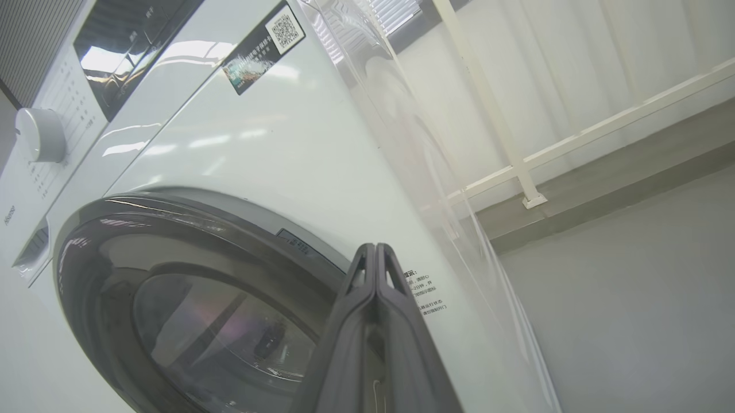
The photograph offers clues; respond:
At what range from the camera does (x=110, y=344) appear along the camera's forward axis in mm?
312

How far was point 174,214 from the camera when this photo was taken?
184mm

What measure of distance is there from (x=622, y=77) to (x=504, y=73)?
33.2 centimetres

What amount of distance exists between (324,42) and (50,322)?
0.547 metres

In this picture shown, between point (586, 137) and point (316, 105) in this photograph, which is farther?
point (586, 137)

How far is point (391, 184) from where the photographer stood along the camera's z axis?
17.6cm

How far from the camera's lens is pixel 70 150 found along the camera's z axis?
0.255 metres

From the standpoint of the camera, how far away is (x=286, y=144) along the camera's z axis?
0.607 ft

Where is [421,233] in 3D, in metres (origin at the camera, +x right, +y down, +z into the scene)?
(0.038, 0.018, 0.182)

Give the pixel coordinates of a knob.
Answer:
(40, 134)

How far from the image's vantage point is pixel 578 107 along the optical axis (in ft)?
2.732

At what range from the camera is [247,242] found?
0.576 ft

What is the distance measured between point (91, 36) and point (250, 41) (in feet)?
0.521

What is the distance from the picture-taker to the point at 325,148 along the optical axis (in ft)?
0.586

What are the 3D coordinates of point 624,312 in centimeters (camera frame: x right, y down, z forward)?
(55.4, 22.5, 57.0)

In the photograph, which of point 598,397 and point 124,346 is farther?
point 598,397

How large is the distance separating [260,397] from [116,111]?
40.6 cm

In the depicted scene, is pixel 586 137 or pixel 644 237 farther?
pixel 586 137
